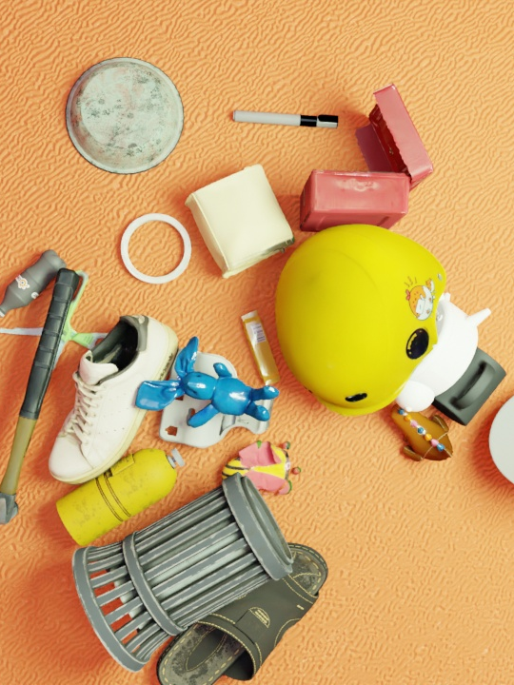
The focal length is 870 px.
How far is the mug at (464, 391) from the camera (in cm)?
113.2
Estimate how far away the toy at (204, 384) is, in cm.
108.6
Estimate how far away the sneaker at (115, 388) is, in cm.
110.0
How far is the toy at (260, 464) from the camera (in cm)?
115.2
